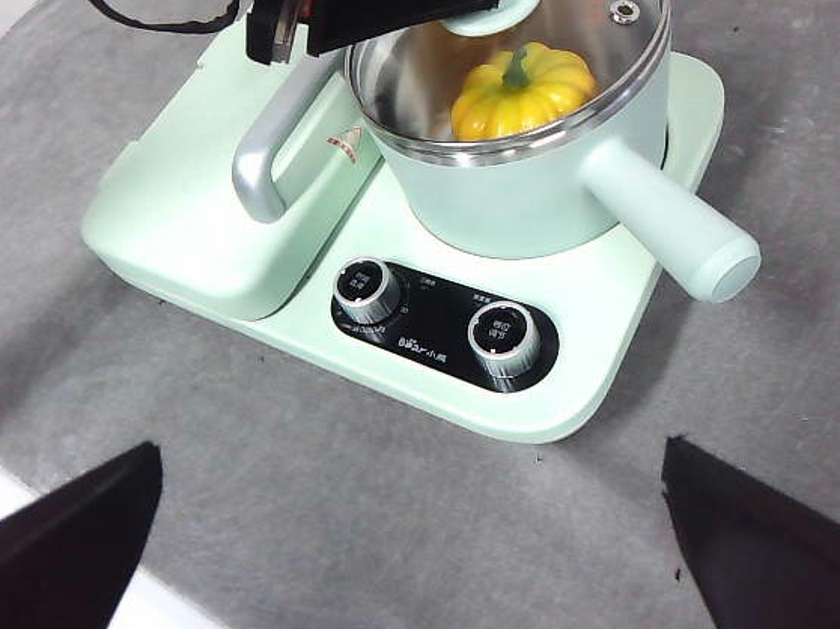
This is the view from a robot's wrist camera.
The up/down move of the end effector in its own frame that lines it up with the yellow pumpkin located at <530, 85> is 1.9 in up.
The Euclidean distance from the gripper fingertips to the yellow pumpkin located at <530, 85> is 11.1 in.
